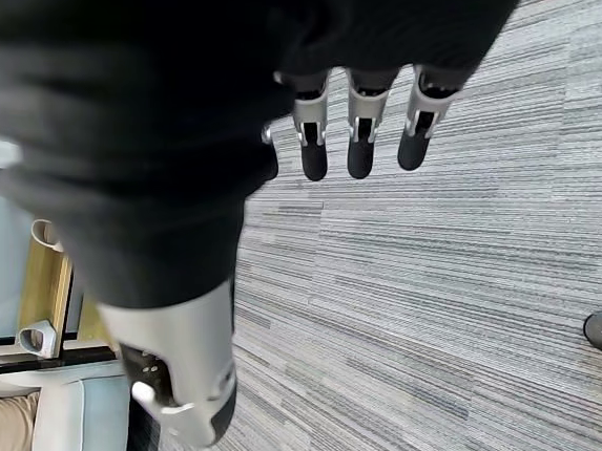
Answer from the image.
Estimate the real-world distance between the surface at (180,448) and the surface at (6,337).
=> The estimated distance from the surface at (6,337) to the surface at (180,448) is 73.0 cm.
Using depth, how far is the surface at (481,244) from the surface at (429,183)?
=> A straight line from the surface at (481,244) to the surface at (429,183) would be 16.9 cm long.
how about the surface at (429,183), is it farther than 40 cm from the camera
=> yes
Please determine how far apart the surface at (477,379) and the surface at (146,103) are.
=> The vector from the surface at (477,379) to the surface at (146,103) has a length of 70.3 cm.
Could you check which is nearer to the camera, the surface at (6,337) or the surface at (180,448)?
=> Looking at the surface at (6,337) and the surface at (180,448), the camera sits closer to the surface at (6,337).
Give me the depth of the surface at (534,123).
=> From the viewpoint of this photo, the surface at (534,123) is 59.0 cm away.
Let me know the depth of the surface at (481,244).
=> The range from the camera to the surface at (481,244) is 61.8 cm.
